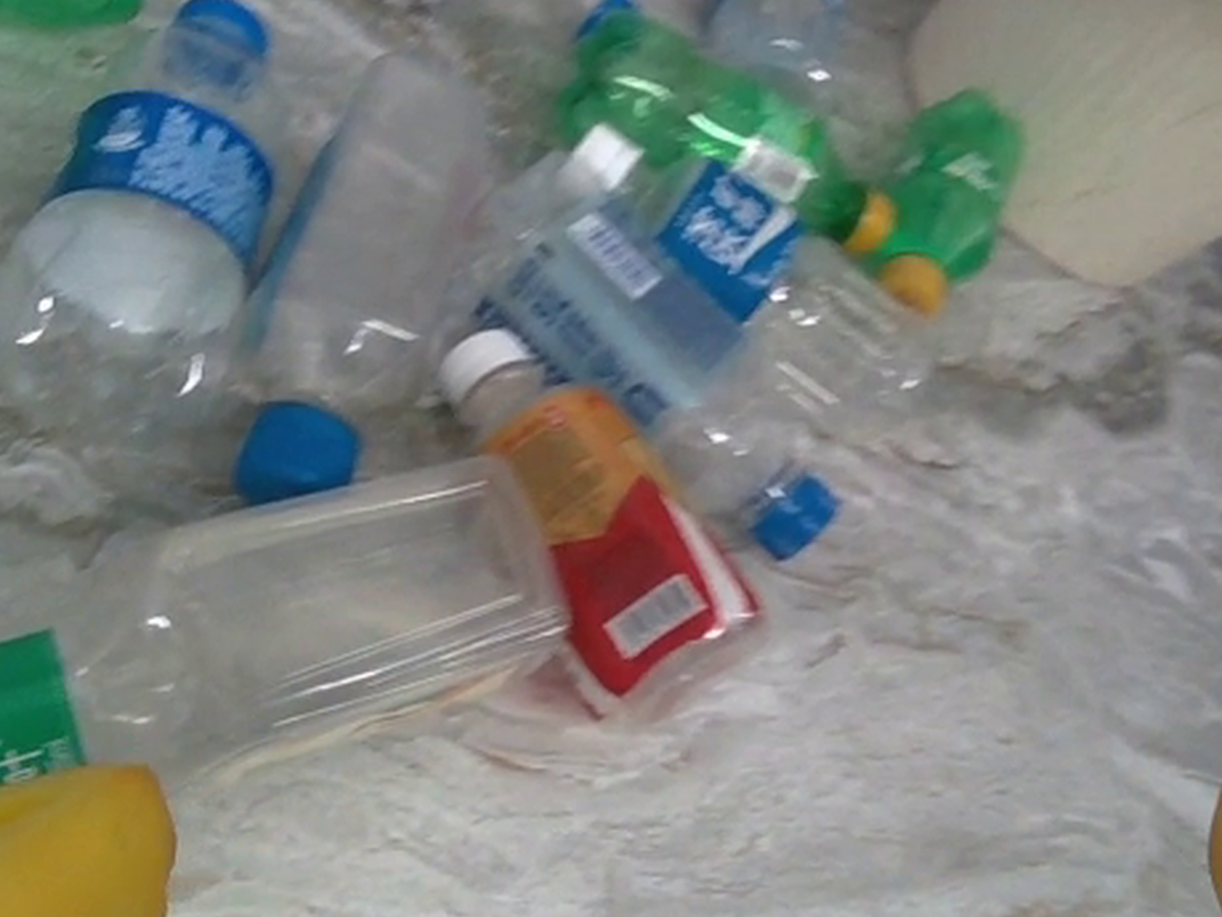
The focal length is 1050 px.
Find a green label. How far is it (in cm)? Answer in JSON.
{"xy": [17, 705], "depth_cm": 21.8}
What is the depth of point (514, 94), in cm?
44.6
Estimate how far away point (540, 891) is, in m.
0.30
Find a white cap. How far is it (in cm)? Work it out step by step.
Location: (490, 349)
Opposite edges: (442, 385), (516, 338)
Size in the image = sqrt((516 - 442)^2 + (385 - 338)^2) = 88 px
Real size ≈ 2.9 cm
Depth = focal length * real size / size in the image = 1050 * 2.9 / 88 = 34.6 cm
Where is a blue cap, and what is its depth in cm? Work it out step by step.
Location: (301, 447)
Opposite edges: (240, 453), (357, 453)
Size in the image = 357 - 240 = 117 px
Real size ≈ 3.0 cm
Depth = focal length * real size / size in the image = 1050 * 3.0 / 117 = 26.9 cm
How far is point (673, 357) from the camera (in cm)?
34.6
